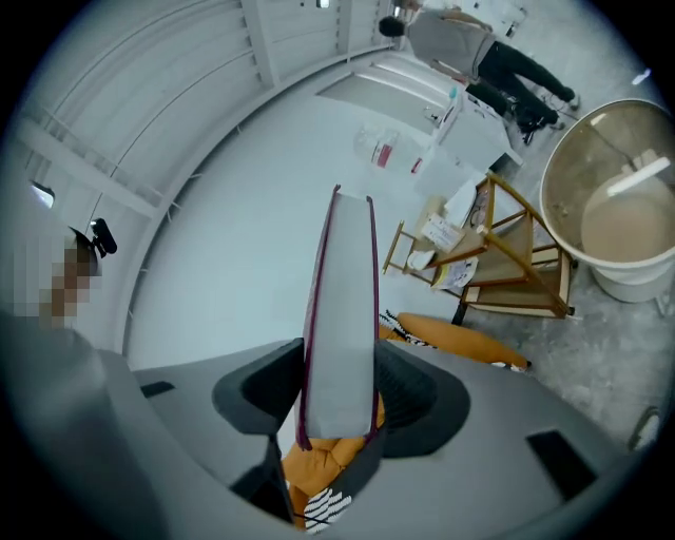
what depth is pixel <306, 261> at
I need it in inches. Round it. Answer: 43 inches
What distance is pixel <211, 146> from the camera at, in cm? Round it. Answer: 115 centimetres
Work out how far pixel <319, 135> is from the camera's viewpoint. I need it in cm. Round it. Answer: 134 centimetres
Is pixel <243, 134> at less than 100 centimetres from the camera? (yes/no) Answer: no
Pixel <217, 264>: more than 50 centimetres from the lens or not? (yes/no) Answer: yes
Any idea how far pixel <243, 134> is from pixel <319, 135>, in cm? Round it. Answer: 93 centimetres
